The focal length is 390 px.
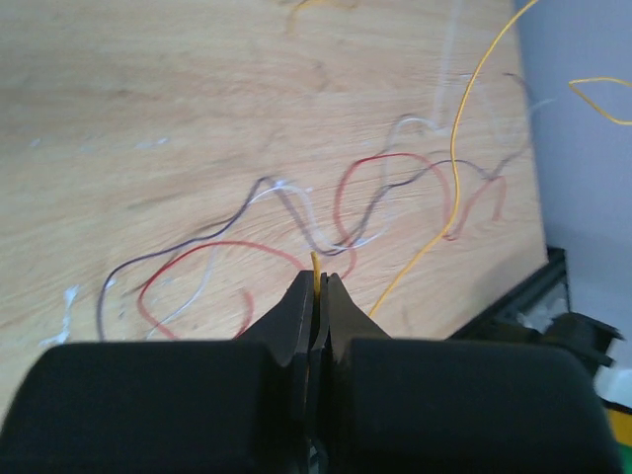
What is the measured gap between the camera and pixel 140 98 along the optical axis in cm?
28.2

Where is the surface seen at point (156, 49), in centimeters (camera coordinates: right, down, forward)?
(-12.1, -14.2, 28.9)

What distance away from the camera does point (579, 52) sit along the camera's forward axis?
63.9 cm

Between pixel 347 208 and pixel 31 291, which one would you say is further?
pixel 347 208

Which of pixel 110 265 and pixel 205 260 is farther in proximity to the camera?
pixel 205 260

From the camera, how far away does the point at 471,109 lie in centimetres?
54.9

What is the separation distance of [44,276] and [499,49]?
2.161 feet

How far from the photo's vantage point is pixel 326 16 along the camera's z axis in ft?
1.276

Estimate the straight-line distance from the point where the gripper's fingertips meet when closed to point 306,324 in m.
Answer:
0.059

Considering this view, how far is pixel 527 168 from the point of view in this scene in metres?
0.654

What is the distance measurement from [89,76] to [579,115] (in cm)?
74.0

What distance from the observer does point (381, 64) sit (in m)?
0.438

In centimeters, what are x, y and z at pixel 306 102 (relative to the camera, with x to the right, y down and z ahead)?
(-1.0, -13.1, 37.4)

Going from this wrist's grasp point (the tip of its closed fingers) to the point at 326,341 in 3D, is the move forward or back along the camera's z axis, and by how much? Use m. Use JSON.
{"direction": "back", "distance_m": 0.070}

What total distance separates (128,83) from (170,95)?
0.030m

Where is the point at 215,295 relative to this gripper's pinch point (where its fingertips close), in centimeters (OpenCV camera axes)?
(-7.6, 3.0, 16.7)

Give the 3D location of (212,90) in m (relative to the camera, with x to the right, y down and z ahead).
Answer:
(-0.085, -0.121, 0.316)

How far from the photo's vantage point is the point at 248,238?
0.335m

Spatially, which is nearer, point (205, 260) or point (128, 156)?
point (128, 156)

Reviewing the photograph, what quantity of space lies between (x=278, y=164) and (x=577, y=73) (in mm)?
600

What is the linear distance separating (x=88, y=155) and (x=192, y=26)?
0.133 meters

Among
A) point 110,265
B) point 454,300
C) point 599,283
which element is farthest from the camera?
point 599,283

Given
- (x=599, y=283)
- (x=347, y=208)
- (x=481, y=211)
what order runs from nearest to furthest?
(x=347, y=208) < (x=481, y=211) < (x=599, y=283)

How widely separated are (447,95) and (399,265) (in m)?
0.244

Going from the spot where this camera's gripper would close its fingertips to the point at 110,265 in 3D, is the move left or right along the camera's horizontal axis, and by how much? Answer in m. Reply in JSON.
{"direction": "left", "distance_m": 0.138}

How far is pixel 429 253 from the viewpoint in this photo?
0.489m

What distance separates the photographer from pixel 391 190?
1.466ft
